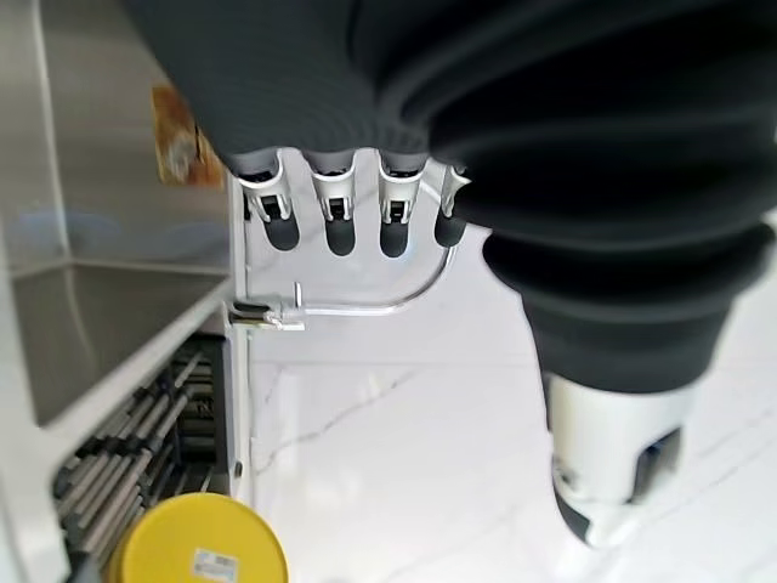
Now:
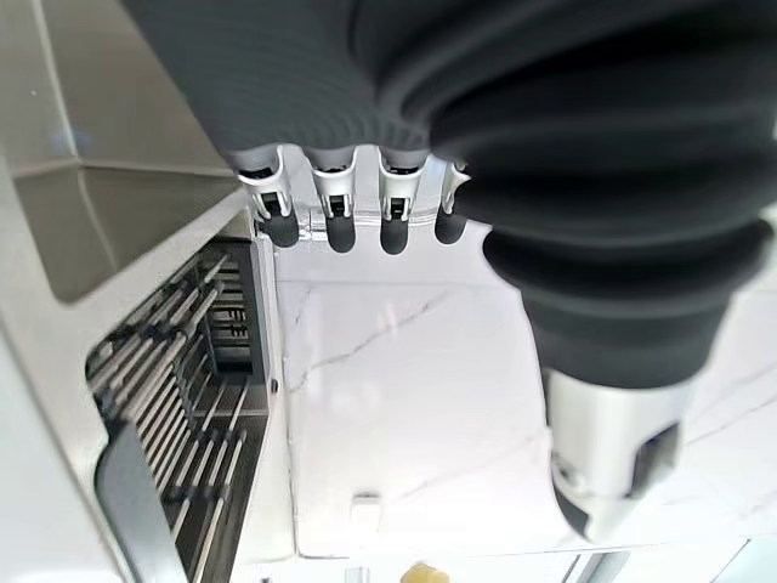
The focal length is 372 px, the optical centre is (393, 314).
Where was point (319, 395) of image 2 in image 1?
[290, 477]
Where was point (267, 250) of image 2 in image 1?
[241, 335]
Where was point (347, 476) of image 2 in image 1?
[318, 569]
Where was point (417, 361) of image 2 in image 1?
[389, 438]
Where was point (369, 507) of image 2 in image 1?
out of view
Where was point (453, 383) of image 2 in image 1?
[427, 461]
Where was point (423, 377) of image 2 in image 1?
[396, 455]
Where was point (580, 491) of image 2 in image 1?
on the gripper
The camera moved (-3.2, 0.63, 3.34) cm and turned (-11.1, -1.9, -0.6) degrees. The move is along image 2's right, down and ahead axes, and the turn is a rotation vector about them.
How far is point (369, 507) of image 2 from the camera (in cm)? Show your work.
Same point in image 1: out of view, so can't triangulate
Depth by eye ≈ 93.1 cm
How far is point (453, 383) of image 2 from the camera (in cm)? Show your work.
Same point in image 1: (427, 461)
Lens distortion: small
Corrected for the turn = (427, 461) rotated by (11.1, 1.9, 0.6) degrees = (436, 383)
Disparity in x = 436 − 453 = -17 px
Pixels from centre = 436 − 393 = 43 px
Depth = (focal length × move right − pixels from centre × move ahead) ÷ disparity = (372 × (-3.2) − 43 × 3.34) ÷ (-17) = (-1190.4 − 143.62) ÷ (-17) = -1334.02 ÷ (-17) = 78.5 cm
